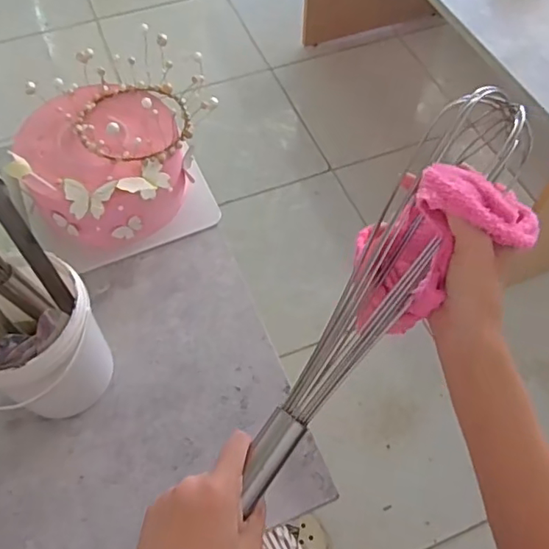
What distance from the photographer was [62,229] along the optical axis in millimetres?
582

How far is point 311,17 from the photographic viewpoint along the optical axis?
1459mm

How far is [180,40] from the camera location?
1678mm

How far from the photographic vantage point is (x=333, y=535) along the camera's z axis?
36.01 inches

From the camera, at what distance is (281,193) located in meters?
1.274

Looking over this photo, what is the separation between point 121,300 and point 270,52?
1.179 meters

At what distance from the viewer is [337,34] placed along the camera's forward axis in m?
1.490

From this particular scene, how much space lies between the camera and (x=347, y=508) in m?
0.938

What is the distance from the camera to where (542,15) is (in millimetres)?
854

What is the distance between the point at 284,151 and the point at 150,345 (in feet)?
2.934

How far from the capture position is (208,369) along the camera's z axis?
541 mm

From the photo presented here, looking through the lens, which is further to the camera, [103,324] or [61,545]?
[103,324]

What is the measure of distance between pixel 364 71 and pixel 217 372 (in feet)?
4.075

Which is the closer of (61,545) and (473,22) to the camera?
(61,545)

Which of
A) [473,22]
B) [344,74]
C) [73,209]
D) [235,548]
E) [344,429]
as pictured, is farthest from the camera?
[344,74]

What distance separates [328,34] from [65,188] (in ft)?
3.831

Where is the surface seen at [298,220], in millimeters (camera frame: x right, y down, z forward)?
(53, -121, 1195)

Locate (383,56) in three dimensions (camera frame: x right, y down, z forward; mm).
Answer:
(306, -610, 1498)

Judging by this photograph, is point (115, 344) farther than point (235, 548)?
Yes

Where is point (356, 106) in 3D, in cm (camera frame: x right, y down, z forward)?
(24.2, -49.7, 158.2)

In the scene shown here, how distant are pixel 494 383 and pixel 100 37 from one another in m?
1.569

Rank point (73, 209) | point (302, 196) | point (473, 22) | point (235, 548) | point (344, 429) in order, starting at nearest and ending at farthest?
point (235, 548), point (73, 209), point (473, 22), point (344, 429), point (302, 196)

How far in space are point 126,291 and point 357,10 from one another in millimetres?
1190
